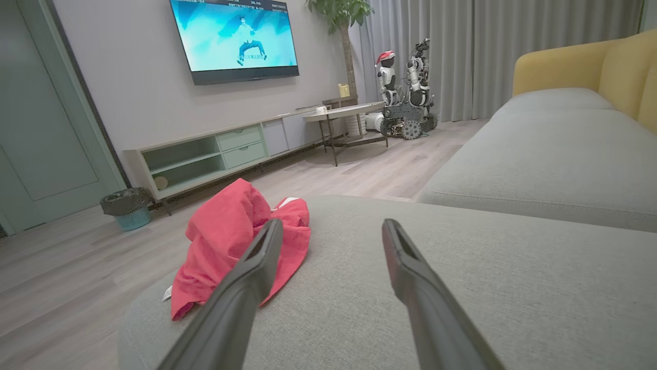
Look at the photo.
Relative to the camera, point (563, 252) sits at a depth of 29.0 centimeters.
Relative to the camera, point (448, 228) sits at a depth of 38.4 centimeters.
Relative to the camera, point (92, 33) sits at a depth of 161.9 centimeters.
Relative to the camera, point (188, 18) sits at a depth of 197.7 centimeters.
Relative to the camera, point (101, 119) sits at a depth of 171.2 centimeters.
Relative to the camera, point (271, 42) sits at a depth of 256.5 centimeters.
